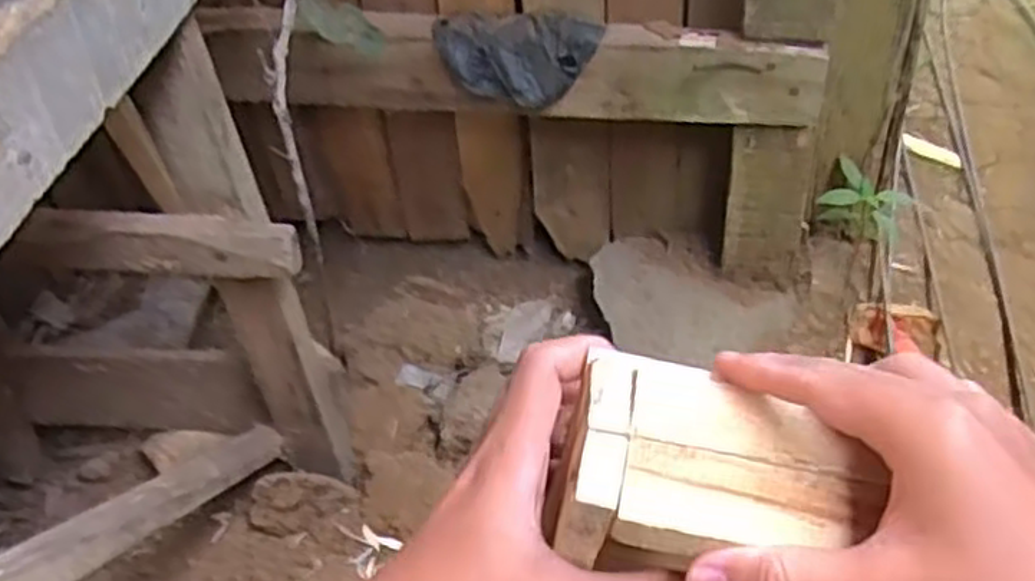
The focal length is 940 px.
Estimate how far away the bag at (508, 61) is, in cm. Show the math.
Edge pixels: (431, 37), (605, 31)
Real size ≈ 18.4 cm
Apparent size = √((605 − 431)² + (37 − 31)²) = 174 px
Distance from the camera = focal length × real size / apparent size = 940 × 18.4 / 174 = 99.4 cm
